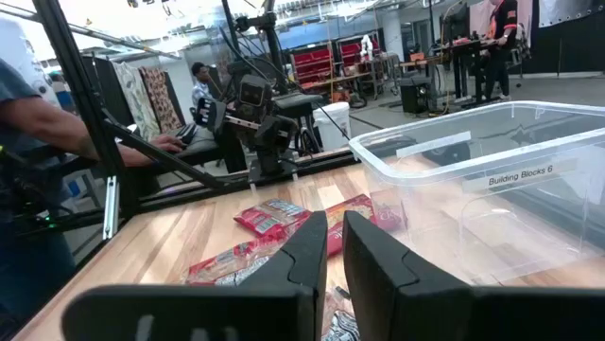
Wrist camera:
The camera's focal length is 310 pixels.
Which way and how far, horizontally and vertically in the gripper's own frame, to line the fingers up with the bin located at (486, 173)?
right: 152 mm, down: 41 mm
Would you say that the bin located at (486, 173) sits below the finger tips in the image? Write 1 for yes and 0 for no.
0
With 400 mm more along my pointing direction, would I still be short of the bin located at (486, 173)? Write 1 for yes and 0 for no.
0
